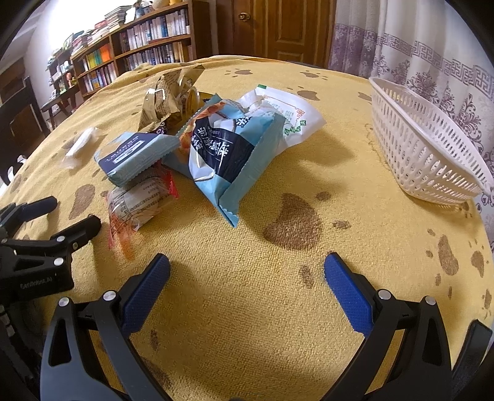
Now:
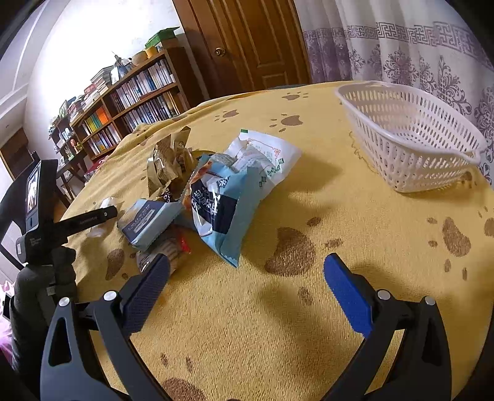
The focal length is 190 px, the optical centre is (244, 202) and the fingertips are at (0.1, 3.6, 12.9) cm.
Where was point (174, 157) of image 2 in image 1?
[179, 92]
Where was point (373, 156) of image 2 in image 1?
[393, 151]
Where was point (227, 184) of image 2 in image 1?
[247, 125]
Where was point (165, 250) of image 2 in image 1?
[146, 189]
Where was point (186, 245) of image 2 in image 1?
[174, 189]
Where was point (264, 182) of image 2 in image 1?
[280, 138]
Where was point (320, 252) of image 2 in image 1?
[327, 231]
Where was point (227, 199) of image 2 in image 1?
[241, 142]
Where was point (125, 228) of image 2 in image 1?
[103, 159]
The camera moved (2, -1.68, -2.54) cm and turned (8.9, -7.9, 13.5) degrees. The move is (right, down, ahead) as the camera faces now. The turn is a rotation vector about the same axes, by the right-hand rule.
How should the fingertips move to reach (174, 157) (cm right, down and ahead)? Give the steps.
Same point in image 1: (179, 92)
Lens distortion: too large to triangulate
Estimated depth ≈ 22.0 cm
Right of the camera ≈ -8.7 cm
Down from the camera ≈ -5.6 cm
Offset = (right, down, depth) − fingertips = (-8.7, -5.6, 22.0) − (0.1, 3.6, 12.9) = (-8.8, -9.2, 9.1) cm
Between the fingers? no
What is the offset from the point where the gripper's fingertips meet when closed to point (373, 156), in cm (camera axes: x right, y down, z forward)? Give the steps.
Same point in image 1: (393, 151)
Lens distortion: too large to triangulate
Estimated depth ≈ 14.6 cm
Right of the camera ≈ 12.2 cm
Down from the camera ≈ -4.3 cm
Offset = (right, down, depth) − fingertips = (12.2, -4.3, 14.6) − (0.1, 3.6, 12.9) = (12.1, -7.9, 1.7) cm
Between the fingers? no
